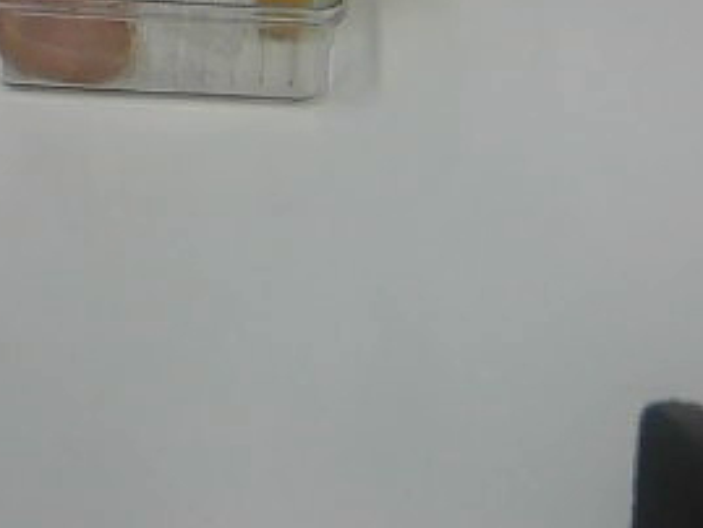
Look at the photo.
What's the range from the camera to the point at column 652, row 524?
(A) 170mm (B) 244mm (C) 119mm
C
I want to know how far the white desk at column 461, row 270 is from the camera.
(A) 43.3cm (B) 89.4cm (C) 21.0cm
A
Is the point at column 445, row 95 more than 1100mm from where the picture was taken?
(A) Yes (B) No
B
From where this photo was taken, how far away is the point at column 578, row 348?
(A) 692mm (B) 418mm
B
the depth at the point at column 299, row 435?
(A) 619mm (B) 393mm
B
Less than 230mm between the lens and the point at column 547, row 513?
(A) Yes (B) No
B
